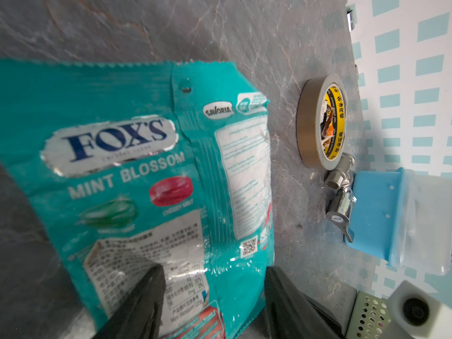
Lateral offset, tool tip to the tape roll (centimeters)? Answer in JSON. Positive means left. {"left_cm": -11}
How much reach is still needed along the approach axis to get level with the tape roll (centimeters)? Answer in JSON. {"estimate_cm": 14}
